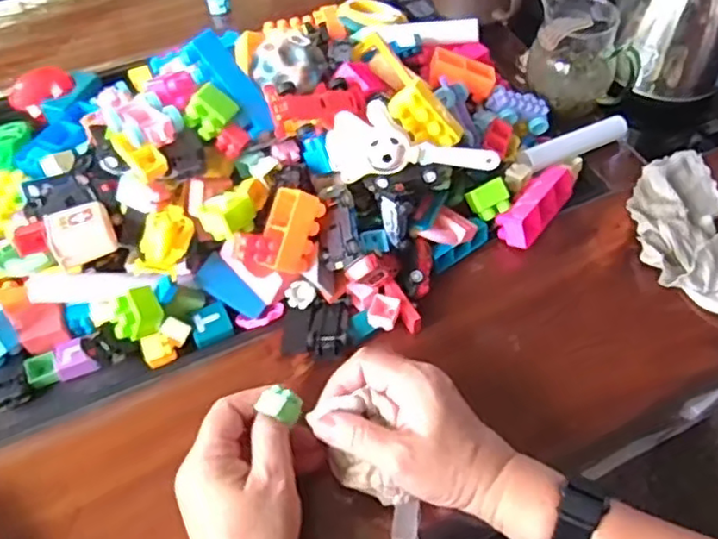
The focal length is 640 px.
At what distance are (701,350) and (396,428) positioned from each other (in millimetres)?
261

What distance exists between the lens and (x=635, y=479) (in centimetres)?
110.3

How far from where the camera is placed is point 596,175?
592 millimetres

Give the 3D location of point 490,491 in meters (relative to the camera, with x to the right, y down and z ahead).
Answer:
(0.079, 0.130, 0.372)

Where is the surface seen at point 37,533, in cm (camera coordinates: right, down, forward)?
(-19.7, 16.4, 42.5)

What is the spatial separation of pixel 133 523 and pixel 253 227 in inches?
8.64

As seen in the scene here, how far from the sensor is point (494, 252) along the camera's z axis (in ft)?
1.818

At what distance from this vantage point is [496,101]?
0.594 metres

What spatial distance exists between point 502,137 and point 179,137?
27.5 centimetres

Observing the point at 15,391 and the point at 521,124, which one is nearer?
the point at 15,391

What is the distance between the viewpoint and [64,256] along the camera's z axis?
503 mm

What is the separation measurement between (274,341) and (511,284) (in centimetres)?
19.8

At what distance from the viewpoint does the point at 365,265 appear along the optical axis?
0.476 m

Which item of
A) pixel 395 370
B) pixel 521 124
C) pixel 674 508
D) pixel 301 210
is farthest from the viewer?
pixel 674 508

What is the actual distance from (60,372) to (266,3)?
1.913 ft

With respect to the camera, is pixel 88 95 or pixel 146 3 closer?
pixel 88 95

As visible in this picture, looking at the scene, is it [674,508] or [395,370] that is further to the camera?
[674,508]

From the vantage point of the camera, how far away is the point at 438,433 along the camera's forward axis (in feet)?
1.221

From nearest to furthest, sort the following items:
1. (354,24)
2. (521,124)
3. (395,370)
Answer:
1. (395,370)
2. (521,124)
3. (354,24)

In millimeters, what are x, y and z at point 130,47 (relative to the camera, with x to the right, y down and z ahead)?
(-287, -284, 847)

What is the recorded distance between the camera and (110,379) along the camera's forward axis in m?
0.509

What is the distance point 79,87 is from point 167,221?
0.275 metres

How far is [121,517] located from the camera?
0.433m
